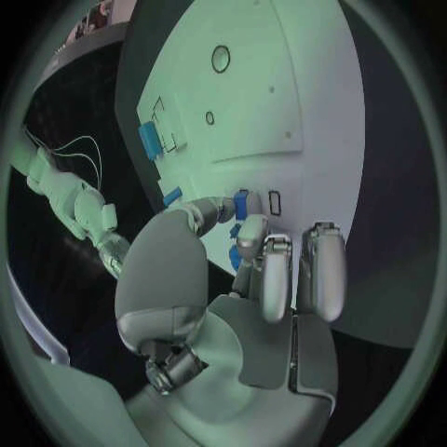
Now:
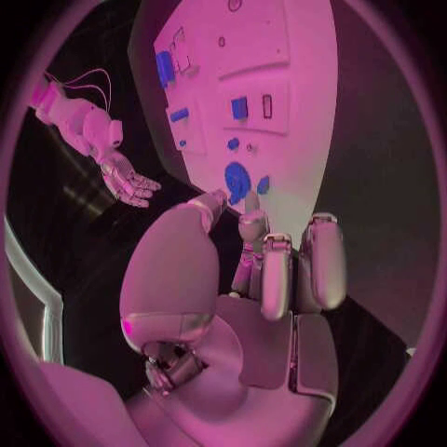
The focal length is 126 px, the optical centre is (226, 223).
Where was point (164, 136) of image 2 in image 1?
[160, 205]
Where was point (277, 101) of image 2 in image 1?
[286, 199]
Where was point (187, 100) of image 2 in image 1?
[179, 181]
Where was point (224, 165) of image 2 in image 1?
[228, 248]
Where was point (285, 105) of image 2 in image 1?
[297, 202]
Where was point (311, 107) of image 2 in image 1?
[328, 203]
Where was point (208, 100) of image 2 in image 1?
[202, 184]
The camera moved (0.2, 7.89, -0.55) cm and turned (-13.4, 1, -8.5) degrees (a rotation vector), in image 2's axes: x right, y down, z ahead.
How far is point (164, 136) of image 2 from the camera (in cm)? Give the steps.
Same point in image 1: (160, 205)
Lens distortion: too large to triangulate
Estimated depth: about 39.3 cm
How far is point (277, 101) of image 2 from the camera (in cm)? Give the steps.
Same point in image 1: (286, 199)
Lens distortion: too large to triangulate
Estimated depth: about 11.6 cm
